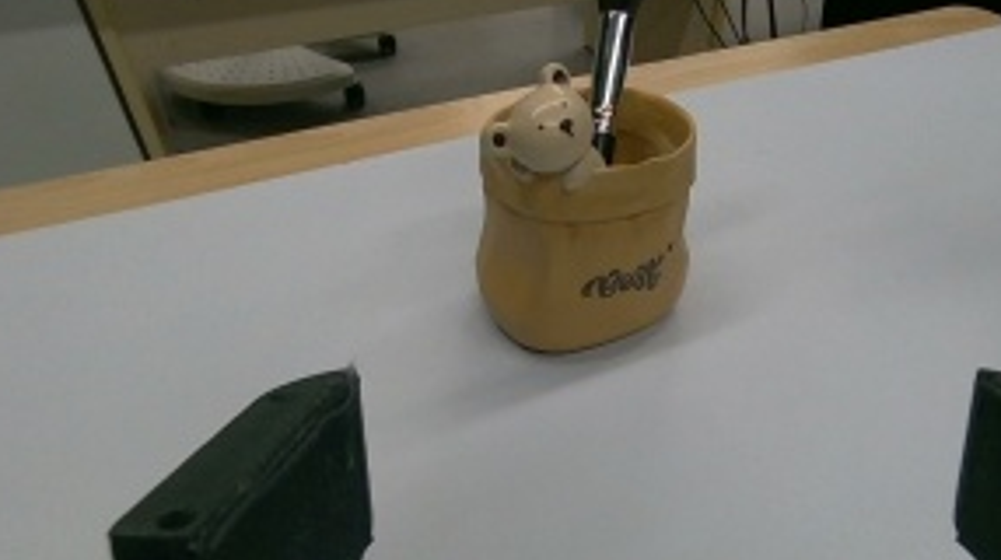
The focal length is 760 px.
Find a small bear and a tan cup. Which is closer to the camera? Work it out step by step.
Small bear: pixel (540, 138), depth ≈ 23.4 cm
Tan cup: pixel (582, 253), depth ≈ 26.9 cm
Comparison: 23.4 < 26.9
Answer: small bear
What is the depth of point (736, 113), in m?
0.466
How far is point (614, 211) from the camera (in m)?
0.262
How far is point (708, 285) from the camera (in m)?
0.335
